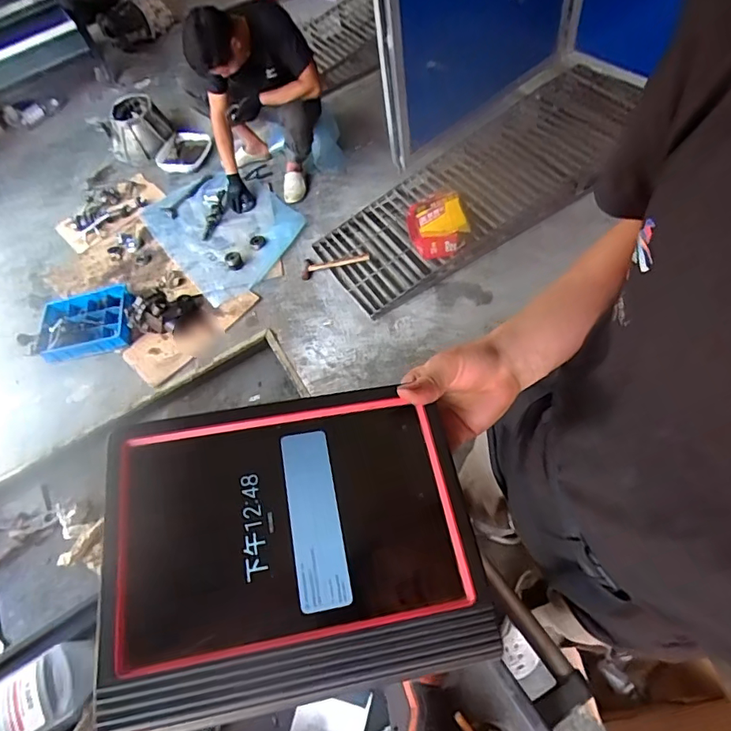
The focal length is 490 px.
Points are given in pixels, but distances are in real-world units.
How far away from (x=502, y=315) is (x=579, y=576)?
122.2 centimetres

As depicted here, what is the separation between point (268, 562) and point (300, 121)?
1465 millimetres

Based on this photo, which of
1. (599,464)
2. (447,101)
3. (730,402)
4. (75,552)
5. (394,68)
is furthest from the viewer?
(447,101)

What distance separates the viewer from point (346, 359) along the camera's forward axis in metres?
1.595

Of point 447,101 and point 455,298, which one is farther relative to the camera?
point 455,298

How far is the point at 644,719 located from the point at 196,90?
1.914m

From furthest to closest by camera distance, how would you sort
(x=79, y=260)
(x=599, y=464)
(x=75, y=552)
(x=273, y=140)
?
1. (x=79, y=260)
2. (x=273, y=140)
3. (x=75, y=552)
4. (x=599, y=464)

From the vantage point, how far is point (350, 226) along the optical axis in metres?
1.685

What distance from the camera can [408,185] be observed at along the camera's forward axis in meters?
1.635

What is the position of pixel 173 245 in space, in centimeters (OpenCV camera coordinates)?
(-66.8, -41.3, 172.1)

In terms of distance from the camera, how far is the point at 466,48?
128.1 cm

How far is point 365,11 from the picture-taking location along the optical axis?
1.438m

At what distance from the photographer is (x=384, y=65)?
115.5 centimetres

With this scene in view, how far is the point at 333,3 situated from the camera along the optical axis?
4.516ft

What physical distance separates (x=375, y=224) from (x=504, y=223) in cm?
41.9

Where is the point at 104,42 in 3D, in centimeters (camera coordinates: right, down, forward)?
(-74.0, -91.4, 142.3)

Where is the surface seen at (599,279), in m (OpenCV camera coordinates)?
(0.204, -0.075, 0.433)

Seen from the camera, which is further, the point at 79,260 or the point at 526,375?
the point at 79,260

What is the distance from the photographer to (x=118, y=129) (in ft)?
5.377

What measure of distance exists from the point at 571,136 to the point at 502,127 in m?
0.211

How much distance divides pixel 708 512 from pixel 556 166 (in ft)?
4.884

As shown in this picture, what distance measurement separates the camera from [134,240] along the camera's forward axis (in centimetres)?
173.0

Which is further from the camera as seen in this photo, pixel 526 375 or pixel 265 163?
pixel 265 163
